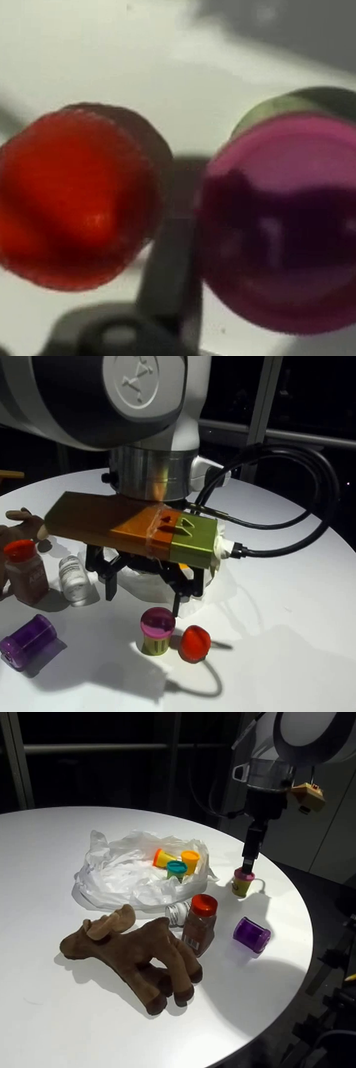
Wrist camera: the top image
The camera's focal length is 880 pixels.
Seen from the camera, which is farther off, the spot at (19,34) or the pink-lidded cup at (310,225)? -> the spot at (19,34)
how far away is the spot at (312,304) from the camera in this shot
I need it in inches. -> 7.8 inches
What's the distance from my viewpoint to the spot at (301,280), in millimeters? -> 196 millimeters
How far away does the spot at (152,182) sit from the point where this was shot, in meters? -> 0.226 meters
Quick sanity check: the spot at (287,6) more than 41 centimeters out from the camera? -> no
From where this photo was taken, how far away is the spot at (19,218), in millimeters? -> 213 millimeters
